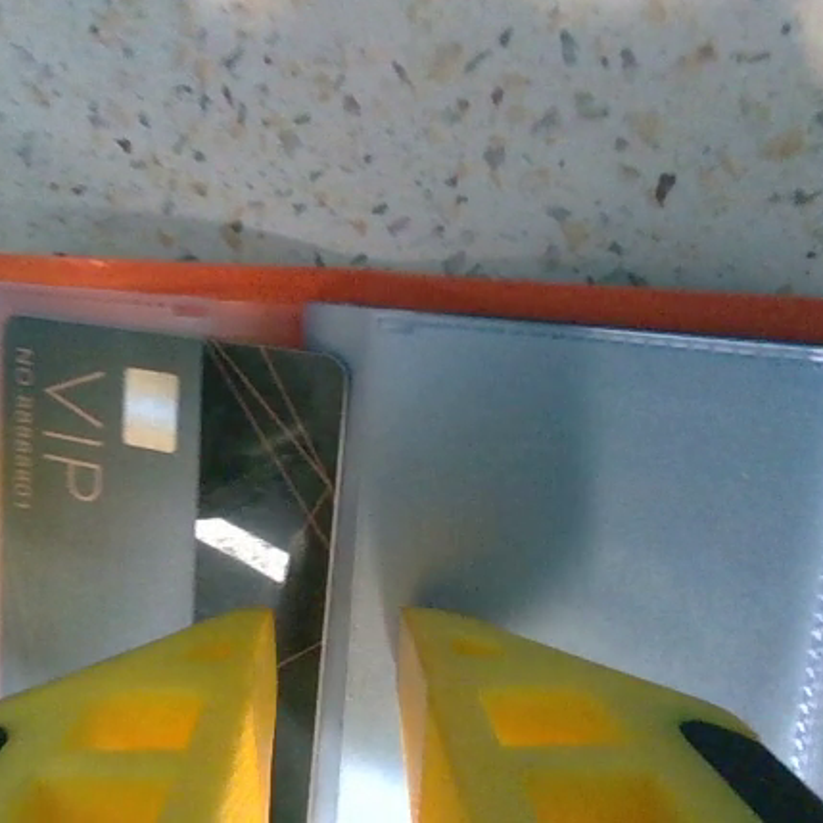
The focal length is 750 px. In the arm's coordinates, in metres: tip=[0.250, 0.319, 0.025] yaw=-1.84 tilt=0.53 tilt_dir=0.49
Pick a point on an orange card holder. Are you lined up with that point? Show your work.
Orange card holder: pixel (438, 296)
Where the gripper would land: (355, 627)
Error right in the picture: about 0.010 m
Error up in the picture: about 0.043 m
Picture right, in the arm's axes = (cos(yaw), sin(yaw)) = (cos(-1.84), sin(-1.84)) = (-0.266, -0.964)
Picture up, in the arm's axes = (-sin(yaw), cos(yaw)) = (0.964, -0.266)
Move = error right * picture right + error up * picture up = 0.010 * (-0.266, -0.964) + 0.043 * (0.964, -0.266) = (0.039, -0.021) m
Goal = tip + move = (0.250, 0.319) + (0.039, -0.021) = (0.289, 0.298) m
Distance to move = sqrt(0.039^2 + (-0.021)^2) = 0.044 m
Lined up (within 0.02 m)? 0.044 >= 0.02, so no
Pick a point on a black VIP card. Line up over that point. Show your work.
Black VIP card: pixel (169, 478)
Where the gripper would land: (355, 627)
Error right in the picture: about -0.027 m
Error up in the picture: about 0.019 m
Picture right, in the arm's axes = (cos(yaw), sin(yaw)) = (cos(-1.84), sin(-1.84)) = (-0.266, -0.964)
Picture up, in the arm's axes = (-sin(yaw), cos(yaw)) = (0.964, -0.266)
Move = error right * picture right + error up * picture up = -0.027 * (-0.266, -0.964) + 0.019 * (0.964, -0.266) = (0.025, 0.021) m
Goal = tip + move = (0.250, 0.319) + (0.025, 0.021) = (0.275, 0.340) m
Distance to move = sqrt(0.025^2 + 0.021^2) = 0.033 m
Already lined up (within 0.02 m)? 0.033 >= 0.02, so no
